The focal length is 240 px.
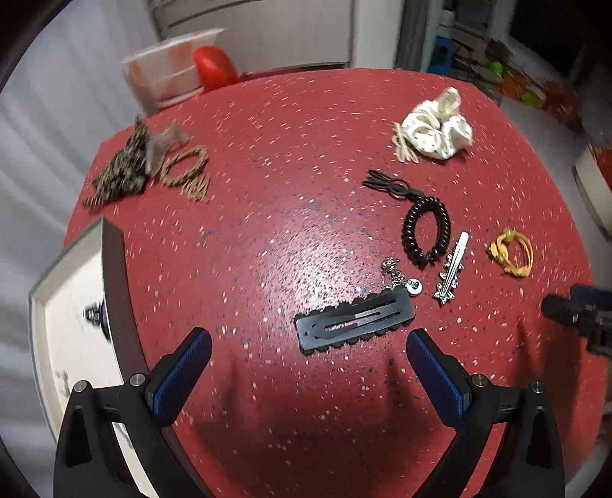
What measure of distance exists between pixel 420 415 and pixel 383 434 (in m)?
0.03

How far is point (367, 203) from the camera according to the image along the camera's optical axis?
7.48 inches

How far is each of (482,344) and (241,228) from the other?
0.719ft

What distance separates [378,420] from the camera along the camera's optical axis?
131 millimetres

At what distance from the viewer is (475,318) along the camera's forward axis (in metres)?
0.15

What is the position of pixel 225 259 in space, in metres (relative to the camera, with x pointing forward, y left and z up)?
(0.179, 0.065, 0.002)

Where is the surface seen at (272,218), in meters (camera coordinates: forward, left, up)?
(0.190, 0.029, 0.036)

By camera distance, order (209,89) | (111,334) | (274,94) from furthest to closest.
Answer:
(209,89) > (274,94) > (111,334)

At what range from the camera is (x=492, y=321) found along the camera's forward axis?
14.8cm

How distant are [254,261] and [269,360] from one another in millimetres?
74

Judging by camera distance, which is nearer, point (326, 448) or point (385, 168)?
point (326, 448)

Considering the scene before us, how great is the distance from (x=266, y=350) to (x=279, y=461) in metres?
0.09

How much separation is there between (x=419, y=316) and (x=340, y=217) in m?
0.10

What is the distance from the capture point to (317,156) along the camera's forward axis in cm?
21.3

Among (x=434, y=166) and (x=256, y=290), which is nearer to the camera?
(x=256, y=290)

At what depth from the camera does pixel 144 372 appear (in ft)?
0.46

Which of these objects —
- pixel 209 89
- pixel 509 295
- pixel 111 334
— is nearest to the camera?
pixel 111 334

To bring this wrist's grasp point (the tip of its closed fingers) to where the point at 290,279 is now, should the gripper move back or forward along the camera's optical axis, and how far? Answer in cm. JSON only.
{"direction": "forward", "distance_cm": 4.0}

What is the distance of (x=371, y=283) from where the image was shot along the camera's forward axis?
0.544 feet

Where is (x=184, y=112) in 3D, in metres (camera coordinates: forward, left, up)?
(0.274, 0.190, 0.228)

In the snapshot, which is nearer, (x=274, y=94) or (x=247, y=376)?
(x=247, y=376)

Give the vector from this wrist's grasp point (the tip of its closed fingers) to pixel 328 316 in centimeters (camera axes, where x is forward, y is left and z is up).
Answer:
(2.2, -1.4, -0.1)

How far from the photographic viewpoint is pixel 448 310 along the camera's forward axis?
155 mm

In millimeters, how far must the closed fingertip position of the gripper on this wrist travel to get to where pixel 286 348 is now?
36

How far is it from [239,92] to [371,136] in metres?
0.21

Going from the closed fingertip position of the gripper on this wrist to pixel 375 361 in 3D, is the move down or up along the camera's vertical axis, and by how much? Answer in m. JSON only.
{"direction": "down", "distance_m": 0.033}

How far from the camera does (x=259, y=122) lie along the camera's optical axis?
0.793 ft
